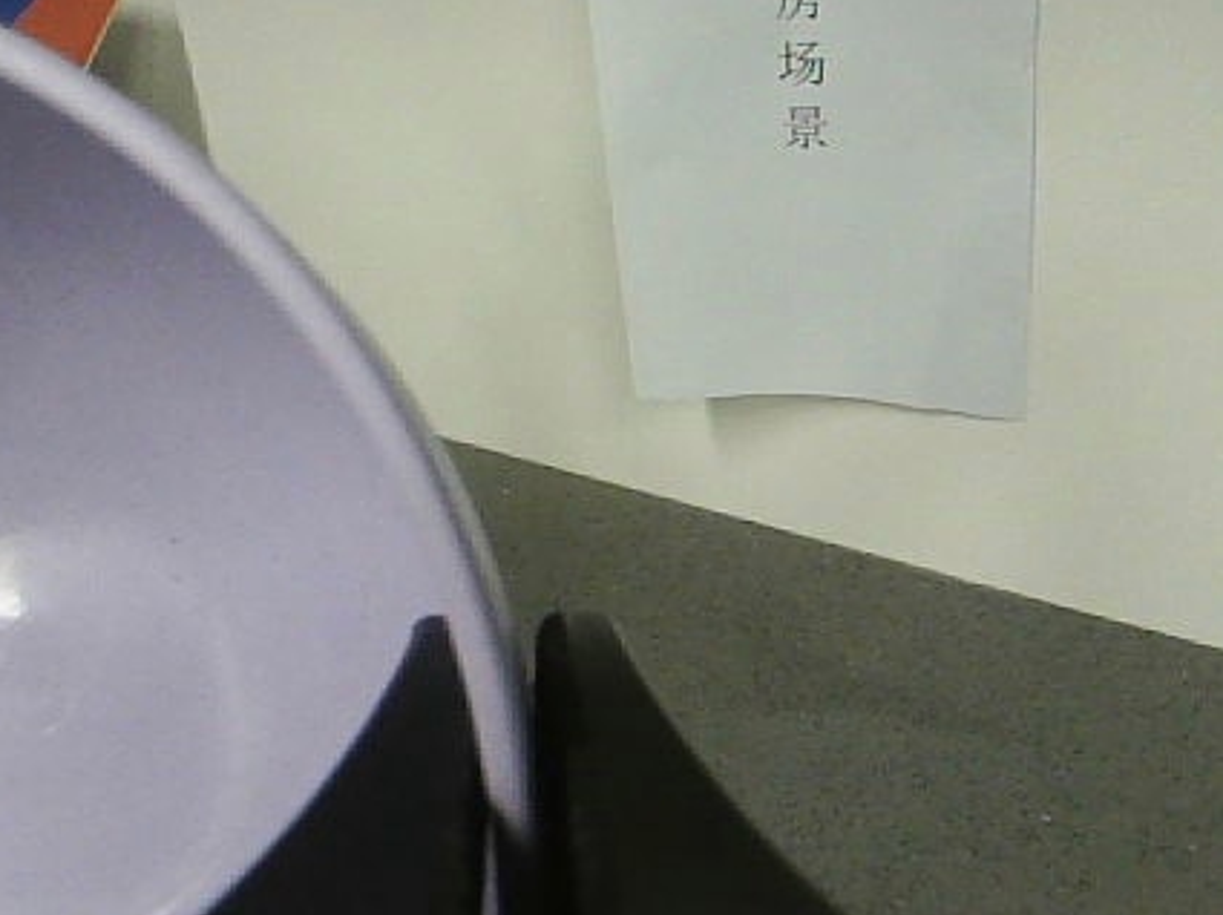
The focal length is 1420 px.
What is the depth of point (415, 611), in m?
0.151
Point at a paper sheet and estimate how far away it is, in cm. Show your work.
Location: (818, 12)
Edge pixels: (605, 120), (1031, 120)
Size in pixels = 1031 - 605 = 426 px
Actual size ≈ 20.3 cm
Depth = focal length * actual size / size in pixels = 1420 * 20.3 / 426 = 67.7 cm
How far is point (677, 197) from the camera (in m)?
0.740
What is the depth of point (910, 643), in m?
0.764
